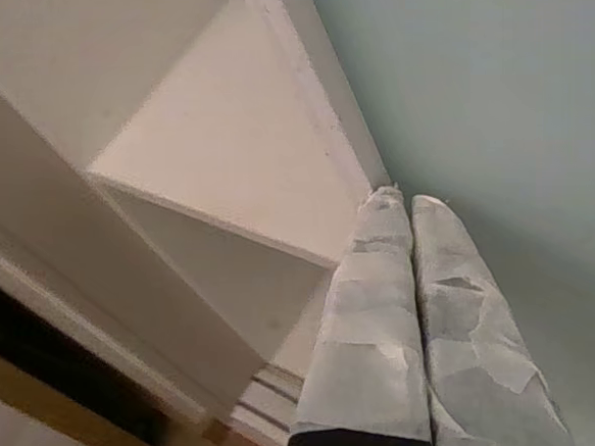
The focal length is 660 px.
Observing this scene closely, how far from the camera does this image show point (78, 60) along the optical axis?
2.068ft

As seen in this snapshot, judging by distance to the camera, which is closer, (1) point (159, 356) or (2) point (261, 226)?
(2) point (261, 226)

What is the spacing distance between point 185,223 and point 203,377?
24.9cm

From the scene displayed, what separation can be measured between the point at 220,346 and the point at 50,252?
1.006 ft

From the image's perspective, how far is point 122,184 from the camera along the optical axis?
0.626m

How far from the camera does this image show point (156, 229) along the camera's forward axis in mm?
754

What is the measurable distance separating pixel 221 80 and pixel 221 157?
10.8 centimetres

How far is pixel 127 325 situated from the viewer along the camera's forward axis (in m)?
0.784

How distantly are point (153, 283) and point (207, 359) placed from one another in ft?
0.541

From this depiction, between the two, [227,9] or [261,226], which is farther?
[227,9]

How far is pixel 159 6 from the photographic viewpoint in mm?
679

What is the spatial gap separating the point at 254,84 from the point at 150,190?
0.139 meters

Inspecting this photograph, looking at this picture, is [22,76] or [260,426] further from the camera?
[260,426]

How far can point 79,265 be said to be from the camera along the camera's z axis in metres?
0.715

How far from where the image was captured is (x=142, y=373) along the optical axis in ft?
2.897

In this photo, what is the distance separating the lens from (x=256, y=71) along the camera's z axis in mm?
638

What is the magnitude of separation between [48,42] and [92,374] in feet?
1.825

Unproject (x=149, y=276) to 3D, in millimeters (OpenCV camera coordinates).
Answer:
(-174, 64, 789)

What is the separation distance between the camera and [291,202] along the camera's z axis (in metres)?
0.516

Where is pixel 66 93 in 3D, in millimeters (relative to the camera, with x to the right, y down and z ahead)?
(-214, -120, 632)

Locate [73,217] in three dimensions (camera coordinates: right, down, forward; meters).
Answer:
(-0.229, -0.005, 0.694)
